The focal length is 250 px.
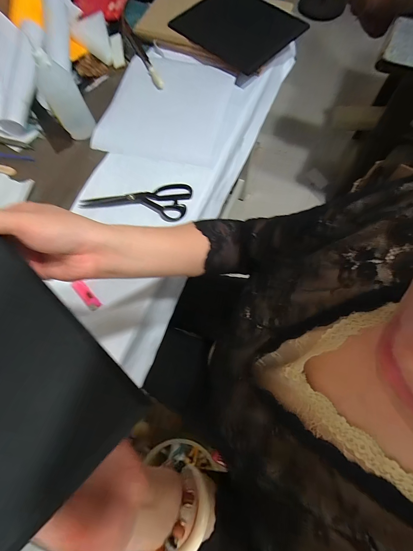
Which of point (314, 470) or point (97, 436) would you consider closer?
point (97, 436)

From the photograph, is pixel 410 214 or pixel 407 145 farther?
pixel 407 145

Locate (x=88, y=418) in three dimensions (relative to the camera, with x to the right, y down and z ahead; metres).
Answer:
(-0.081, 0.097, 0.171)

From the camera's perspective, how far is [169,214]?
0.55 m

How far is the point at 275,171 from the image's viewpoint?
4.388ft

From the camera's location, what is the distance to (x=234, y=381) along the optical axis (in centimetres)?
30.5

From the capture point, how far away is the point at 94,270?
25.3 cm

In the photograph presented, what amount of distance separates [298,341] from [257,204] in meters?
1.27

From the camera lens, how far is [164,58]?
721mm

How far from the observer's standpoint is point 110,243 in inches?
9.91

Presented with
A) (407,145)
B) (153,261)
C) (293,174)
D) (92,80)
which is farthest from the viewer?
(293,174)

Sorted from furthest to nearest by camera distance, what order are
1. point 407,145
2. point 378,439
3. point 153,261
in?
1. point 407,145
2. point 153,261
3. point 378,439

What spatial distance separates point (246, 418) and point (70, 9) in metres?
1.12

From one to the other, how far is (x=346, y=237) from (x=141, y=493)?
29.2cm

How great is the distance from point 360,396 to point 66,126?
755mm

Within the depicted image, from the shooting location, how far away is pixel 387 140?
0.96 meters

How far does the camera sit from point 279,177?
1361 mm

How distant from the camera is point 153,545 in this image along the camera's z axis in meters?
0.22

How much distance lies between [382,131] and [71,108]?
3.400ft

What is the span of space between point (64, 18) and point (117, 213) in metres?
0.60

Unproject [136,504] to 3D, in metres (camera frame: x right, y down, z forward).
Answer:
(-0.057, 0.186, 0.203)

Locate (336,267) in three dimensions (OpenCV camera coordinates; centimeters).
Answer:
(12.5, -0.8, 24.1)
